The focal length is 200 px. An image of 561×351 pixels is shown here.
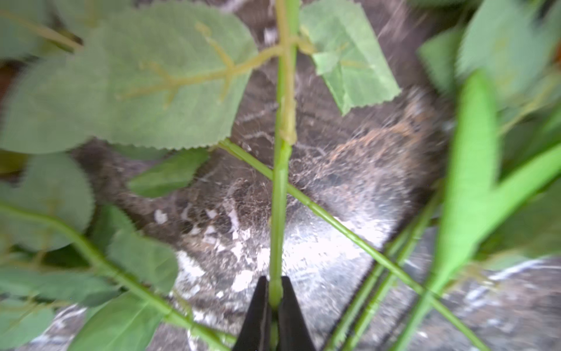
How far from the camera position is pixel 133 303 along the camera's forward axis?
0.114 m

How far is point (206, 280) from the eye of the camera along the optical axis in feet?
0.453

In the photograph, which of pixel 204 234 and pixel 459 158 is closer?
pixel 459 158

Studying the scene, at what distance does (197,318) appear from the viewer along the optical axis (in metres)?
0.143

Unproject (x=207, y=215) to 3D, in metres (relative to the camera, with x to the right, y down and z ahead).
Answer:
(-0.044, 0.025, 0.131)

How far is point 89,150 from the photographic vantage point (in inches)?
4.89

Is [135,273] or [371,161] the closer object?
[135,273]

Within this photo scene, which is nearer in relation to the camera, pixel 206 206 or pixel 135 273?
pixel 135 273

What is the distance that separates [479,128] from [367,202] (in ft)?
0.212

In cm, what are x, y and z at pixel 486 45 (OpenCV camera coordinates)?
(9.8, -5.6, 9.0)

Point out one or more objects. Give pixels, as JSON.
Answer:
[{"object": "green stem", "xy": [280, 188]}]

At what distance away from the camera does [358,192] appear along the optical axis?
131 millimetres

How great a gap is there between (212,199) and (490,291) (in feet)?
0.693

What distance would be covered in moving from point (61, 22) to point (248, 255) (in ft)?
0.480

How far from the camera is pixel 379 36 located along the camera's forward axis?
4.59 inches

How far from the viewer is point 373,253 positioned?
0.408 ft

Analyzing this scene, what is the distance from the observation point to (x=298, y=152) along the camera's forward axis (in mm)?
126

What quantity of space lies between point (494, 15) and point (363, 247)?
122 mm
